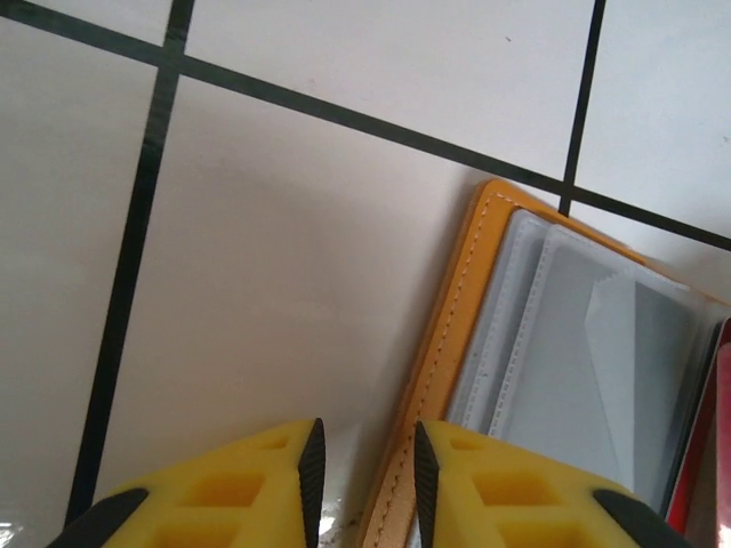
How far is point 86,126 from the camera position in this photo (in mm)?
81

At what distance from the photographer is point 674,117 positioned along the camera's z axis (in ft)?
0.44

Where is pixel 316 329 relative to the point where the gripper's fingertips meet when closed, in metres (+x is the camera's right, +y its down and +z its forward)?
(-0.011, -0.023, 0.004)

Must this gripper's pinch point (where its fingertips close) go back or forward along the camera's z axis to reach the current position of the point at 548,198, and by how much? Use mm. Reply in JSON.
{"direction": "forward", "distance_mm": 25}

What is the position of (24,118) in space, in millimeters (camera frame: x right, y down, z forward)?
(-59, -28, 78)

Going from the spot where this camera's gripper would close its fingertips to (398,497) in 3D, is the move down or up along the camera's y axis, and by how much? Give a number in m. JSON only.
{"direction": "down", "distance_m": 0.017}

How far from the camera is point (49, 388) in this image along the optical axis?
3.19 inches

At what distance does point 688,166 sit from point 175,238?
0.482 ft

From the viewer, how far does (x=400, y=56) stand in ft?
0.34

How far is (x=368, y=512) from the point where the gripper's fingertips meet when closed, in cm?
2.2

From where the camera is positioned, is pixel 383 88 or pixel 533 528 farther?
pixel 383 88

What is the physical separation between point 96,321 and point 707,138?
17.4cm

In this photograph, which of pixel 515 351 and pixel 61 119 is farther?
pixel 515 351

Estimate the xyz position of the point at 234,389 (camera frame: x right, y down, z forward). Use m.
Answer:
(-0.026, 0.023, 0.092)

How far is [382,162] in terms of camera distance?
102mm

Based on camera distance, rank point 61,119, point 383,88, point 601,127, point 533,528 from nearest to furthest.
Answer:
point 533,528 < point 61,119 < point 383,88 < point 601,127

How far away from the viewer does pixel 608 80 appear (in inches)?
4.90

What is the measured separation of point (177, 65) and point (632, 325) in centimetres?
12.2

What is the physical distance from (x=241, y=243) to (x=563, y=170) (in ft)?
0.28

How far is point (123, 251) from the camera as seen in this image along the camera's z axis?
0.08 meters

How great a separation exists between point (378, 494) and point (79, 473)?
0.06 m

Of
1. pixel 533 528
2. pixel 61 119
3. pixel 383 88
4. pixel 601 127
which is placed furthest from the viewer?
pixel 601 127

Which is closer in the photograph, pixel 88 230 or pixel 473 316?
pixel 88 230

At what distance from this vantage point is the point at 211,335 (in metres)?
0.09

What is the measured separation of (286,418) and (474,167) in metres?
0.07

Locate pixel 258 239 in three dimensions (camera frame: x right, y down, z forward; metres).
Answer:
(-0.022, -0.008, 0.093)

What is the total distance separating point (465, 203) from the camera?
110 mm
